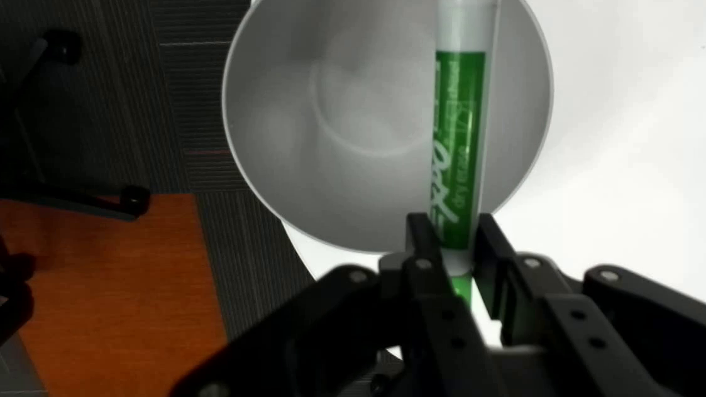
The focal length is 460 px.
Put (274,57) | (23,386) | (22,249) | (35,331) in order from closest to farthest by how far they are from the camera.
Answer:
(274,57)
(22,249)
(35,331)
(23,386)

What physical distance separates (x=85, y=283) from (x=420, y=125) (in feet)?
4.403

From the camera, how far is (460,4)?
0.414ft

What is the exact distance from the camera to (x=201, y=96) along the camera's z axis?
106.8cm

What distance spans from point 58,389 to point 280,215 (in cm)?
170.0

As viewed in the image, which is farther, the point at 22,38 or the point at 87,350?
the point at 87,350

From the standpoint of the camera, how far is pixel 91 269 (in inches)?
51.79

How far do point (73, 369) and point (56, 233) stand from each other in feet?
1.724

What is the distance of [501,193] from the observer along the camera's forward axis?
26.4 cm

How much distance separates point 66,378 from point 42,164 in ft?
2.548

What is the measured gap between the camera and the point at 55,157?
115.5 cm

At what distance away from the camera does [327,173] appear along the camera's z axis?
0.306 metres

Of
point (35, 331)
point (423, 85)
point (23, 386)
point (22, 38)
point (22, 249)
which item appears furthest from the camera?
point (23, 386)

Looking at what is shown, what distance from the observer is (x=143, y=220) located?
1234mm

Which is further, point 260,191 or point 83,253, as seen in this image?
point 83,253

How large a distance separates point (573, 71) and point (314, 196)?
0.608ft

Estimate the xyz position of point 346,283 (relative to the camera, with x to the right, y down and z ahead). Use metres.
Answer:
(-0.002, 0.022, 0.117)

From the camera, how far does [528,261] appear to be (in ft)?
0.420

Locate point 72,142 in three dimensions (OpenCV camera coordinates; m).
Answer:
(-0.677, -0.136, 1.134)

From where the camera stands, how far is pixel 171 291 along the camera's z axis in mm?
1349

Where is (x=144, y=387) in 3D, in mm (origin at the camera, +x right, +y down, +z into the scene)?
(-682, 621, 1541)

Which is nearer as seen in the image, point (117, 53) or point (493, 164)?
point (493, 164)

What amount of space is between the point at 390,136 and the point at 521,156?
0.089m
